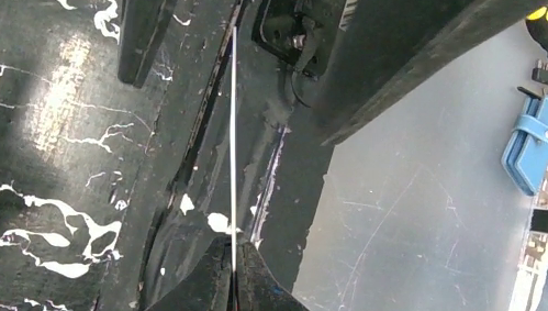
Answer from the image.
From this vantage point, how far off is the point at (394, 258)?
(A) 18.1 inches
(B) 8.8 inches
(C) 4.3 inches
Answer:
A
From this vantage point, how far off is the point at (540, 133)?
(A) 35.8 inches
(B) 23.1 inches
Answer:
B
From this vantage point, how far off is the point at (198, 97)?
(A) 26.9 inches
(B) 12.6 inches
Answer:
B
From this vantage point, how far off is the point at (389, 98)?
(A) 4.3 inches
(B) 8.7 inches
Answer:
A
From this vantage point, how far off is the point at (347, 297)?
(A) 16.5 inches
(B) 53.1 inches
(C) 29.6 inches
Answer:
A
